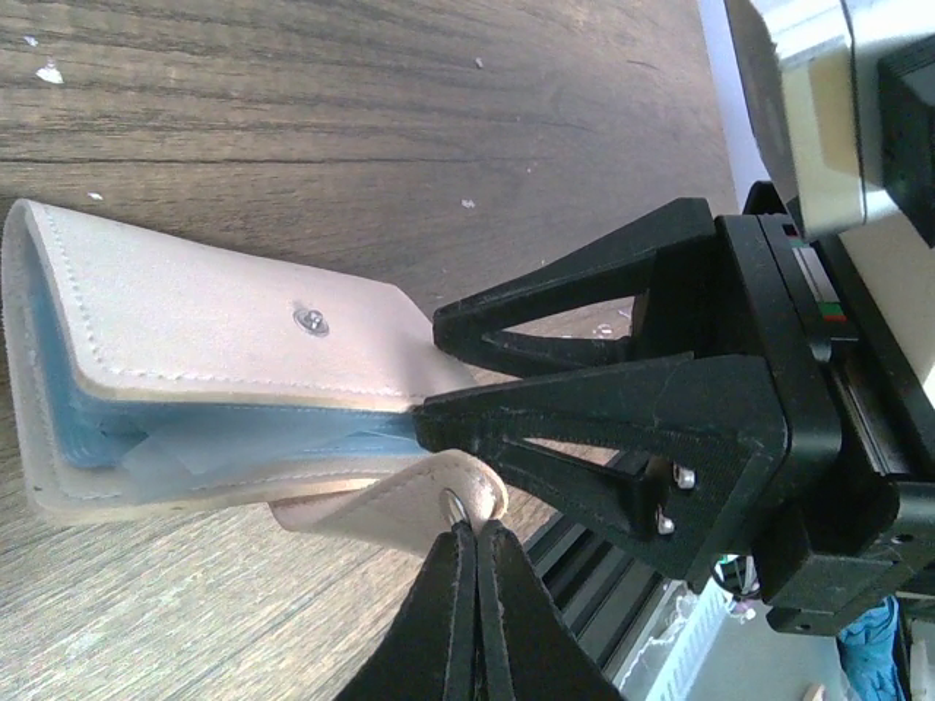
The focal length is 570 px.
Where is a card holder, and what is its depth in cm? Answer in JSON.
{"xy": [190, 376], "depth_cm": 10.1}
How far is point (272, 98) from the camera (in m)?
0.188
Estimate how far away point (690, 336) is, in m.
0.162
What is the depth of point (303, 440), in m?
0.124
